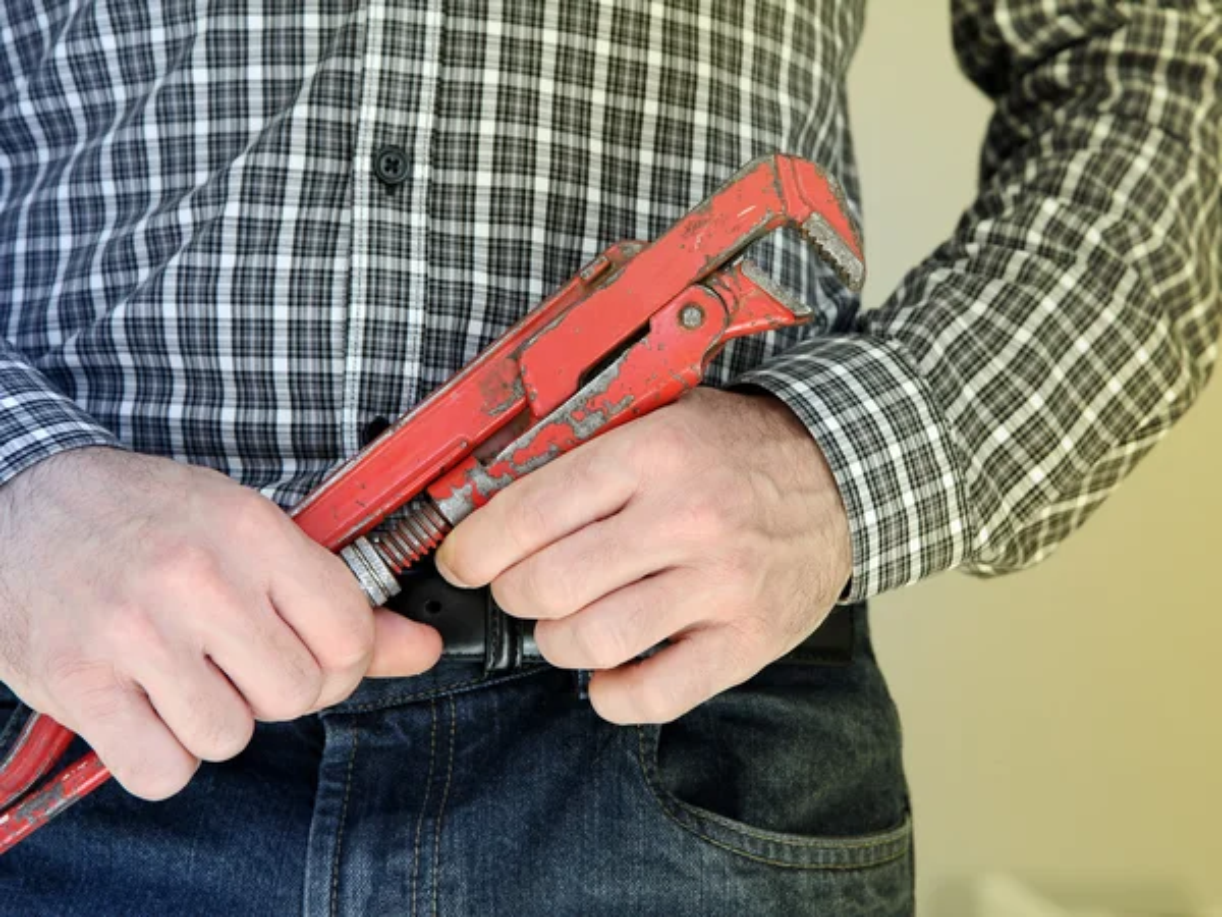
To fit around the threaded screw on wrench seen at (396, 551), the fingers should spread 12 mm.
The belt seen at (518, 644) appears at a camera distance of 522 mm.
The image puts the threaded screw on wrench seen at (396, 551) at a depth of 475 mm.
